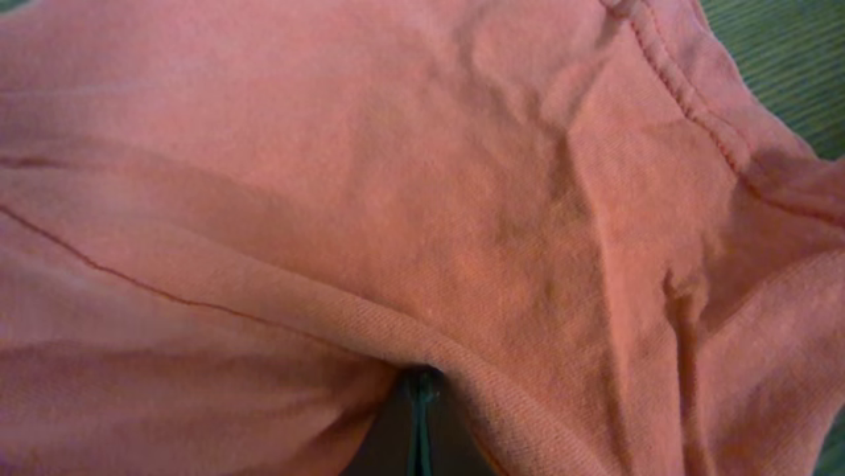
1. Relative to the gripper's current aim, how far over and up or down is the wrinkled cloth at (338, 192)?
left: 2.1 cm, up: 3.5 cm
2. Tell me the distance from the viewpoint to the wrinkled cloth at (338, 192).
10.9 cm
